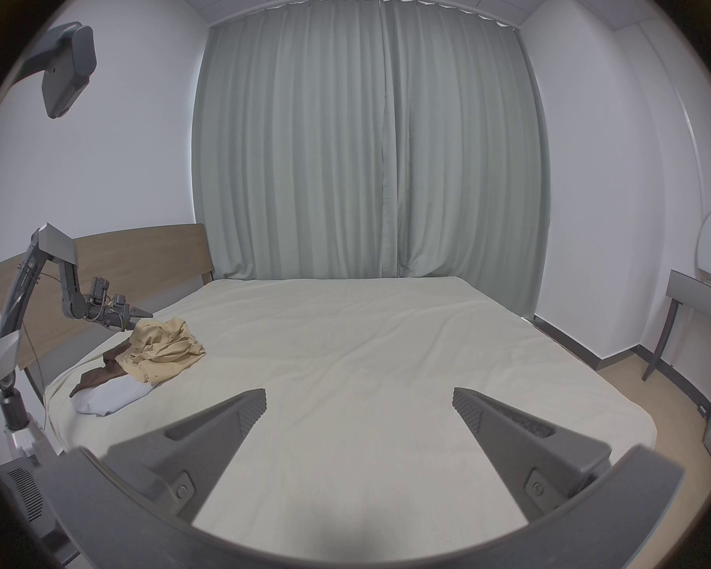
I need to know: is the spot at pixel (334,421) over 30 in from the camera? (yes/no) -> No.
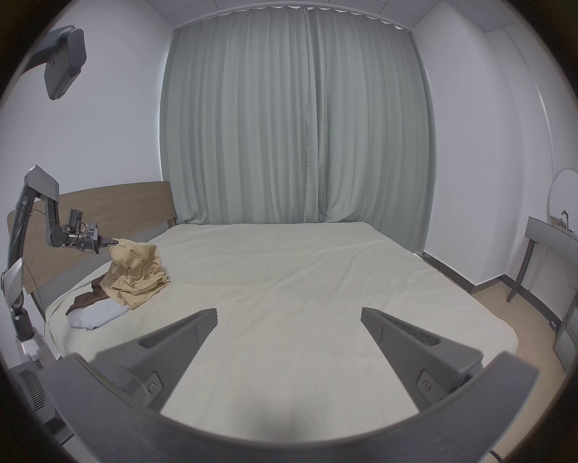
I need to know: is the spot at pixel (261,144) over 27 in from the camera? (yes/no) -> Yes.
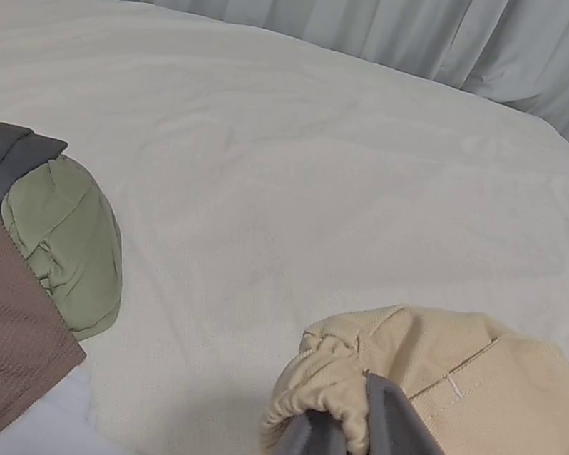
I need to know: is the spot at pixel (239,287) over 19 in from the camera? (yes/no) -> No.
